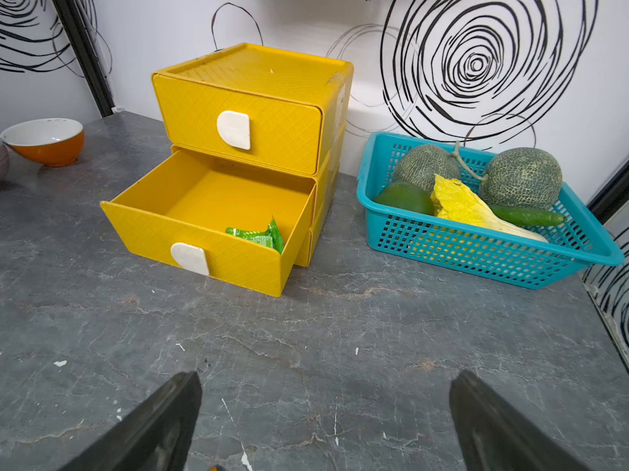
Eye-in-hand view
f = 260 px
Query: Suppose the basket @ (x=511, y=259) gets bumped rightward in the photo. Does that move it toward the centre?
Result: no
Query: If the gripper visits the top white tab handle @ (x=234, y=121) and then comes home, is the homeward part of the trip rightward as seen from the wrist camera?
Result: yes
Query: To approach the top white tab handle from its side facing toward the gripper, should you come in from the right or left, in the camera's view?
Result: right
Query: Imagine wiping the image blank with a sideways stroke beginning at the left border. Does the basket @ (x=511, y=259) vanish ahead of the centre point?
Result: no
